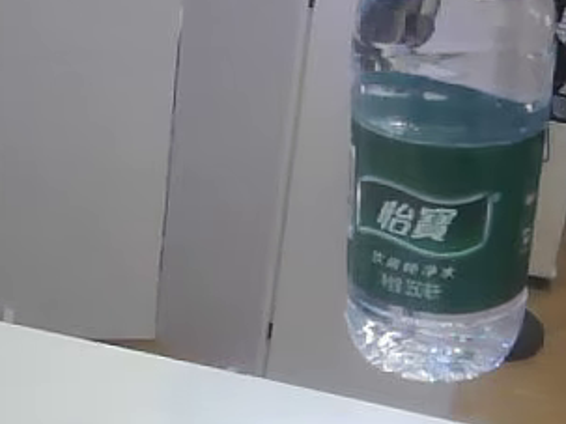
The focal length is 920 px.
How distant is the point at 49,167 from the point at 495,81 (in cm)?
193.7

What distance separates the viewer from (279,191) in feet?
6.509

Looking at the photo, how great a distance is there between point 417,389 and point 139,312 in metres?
0.713

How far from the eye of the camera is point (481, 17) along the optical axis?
0.248 m

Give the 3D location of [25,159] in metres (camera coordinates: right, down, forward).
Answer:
(-0.569, -0.114, 2.091)

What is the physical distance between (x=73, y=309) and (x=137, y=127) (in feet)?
1.604

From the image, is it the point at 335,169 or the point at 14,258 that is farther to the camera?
the point at 14,258

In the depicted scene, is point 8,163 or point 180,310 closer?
point 8,163

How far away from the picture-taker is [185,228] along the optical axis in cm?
218.7

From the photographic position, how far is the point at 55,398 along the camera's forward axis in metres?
0.833

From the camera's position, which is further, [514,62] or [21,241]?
[21,241]

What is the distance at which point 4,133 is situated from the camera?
2066 mm

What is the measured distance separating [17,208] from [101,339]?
0.389 m

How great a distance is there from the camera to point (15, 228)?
7.077ft

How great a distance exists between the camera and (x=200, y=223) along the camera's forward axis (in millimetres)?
2153

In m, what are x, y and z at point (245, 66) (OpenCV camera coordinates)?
(-0.077, -0.306, 1.962)

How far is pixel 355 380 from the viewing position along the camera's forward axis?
2.083 metres
